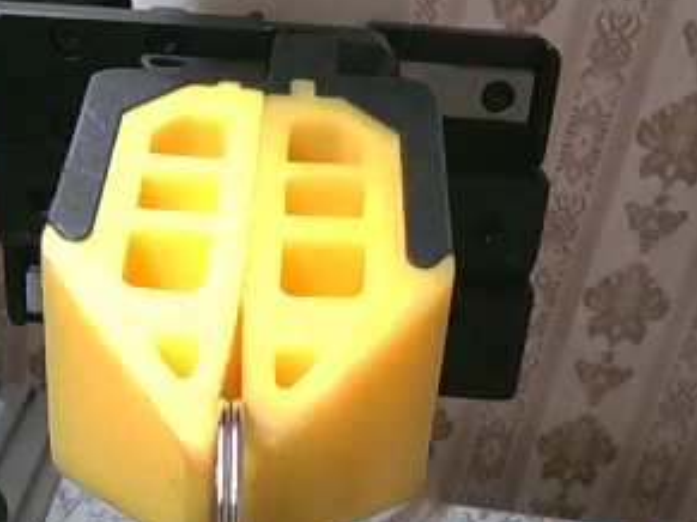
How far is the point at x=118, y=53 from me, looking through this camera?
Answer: 153 millimeters
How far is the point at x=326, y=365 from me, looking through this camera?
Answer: 101 millimeters
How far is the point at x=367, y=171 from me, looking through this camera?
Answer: 125 millimeters
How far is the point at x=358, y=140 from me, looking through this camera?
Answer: 129 millimeters
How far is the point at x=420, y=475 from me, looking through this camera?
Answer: 121 millimeters
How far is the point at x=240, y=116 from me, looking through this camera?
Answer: 130 millimeters
